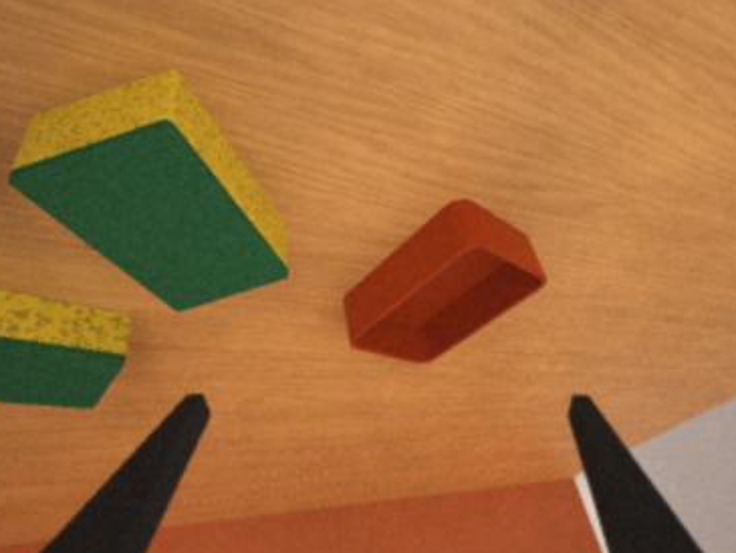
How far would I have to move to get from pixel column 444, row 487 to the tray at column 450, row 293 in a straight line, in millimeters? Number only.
668
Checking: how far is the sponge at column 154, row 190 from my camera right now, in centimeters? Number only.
20.2
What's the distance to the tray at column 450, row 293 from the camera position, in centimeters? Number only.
35.8
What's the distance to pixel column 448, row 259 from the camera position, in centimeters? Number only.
27.0
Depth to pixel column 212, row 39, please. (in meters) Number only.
0.199
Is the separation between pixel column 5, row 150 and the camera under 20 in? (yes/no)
Yes.
